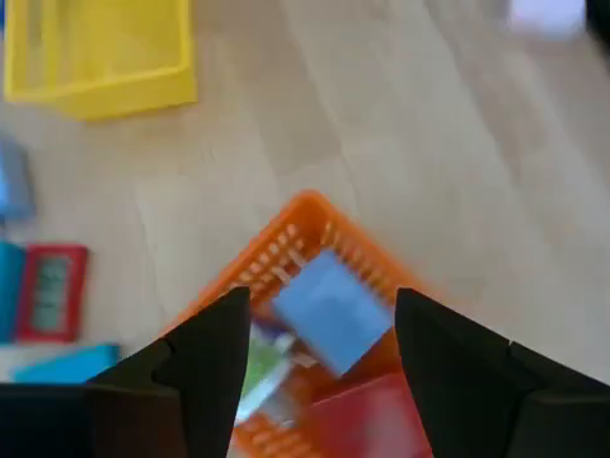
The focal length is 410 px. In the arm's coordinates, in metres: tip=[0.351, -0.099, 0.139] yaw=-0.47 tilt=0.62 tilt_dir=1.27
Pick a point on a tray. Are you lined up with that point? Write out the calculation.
Tray: pixel (306, 222)
Going straight down, the gripper lands at: (330, 325)
Error right in the image ≈ -0.010 m
Error up in the image ≈ 0.054 m
Image right, in the arm's axes = (cos(yaw), sin(yaw)) = (cos(-0.47), sin(-0.47)) = (0.892, -0.453)
Image up, in the arm's axes = (-sin(yaw), cos(yaw)) = (0.453, 0.892)
Move = error right × image right + error up × image up = -0.010 × (0.892, -0.453) + 0.054 × (0.453, 0.892) = (0.016, 0.053) m
Goal = tip + move = (0.351, -0.099) + (0.016, 0.053) = (0.367, -0.046) m
Distance to move = √(0.016² + 0.053²) = 0.055 m
Lined up (within 0.02 m)? 0.055 ≥ 0.02, so no
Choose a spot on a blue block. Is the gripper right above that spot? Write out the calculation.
Blue block: pixel (329, 312)
Going straight down, the gripper lands at: (330, 325)
Error right in the image ≈ 0.000 m
Error up in the image ≈ 0.007 m
Image right, in the arm's axes = (cos(yaw), sin(yaw)) = (cos(-0.47), sin(-0.47)) = (0.892, -0.453)
Image up, in the arm's axes = (-sin(yaw), cos(yaw)) = (0.453, 0.892)
Move = error right × image right + error up × image up = 0.000 × (0.892, -0.453) + 0.007 × (0.453, 0.892) = (0.003, 0.006) m
Goal = tip + move = (0.351, -0.099) + (0.003, 0.006) = (0.354, -0.093) m
Distance to move = √(0.003² + 0.006²) = 0.007 m
Lined up (within 0.02 m)? 0.007 < 0.02, so yes
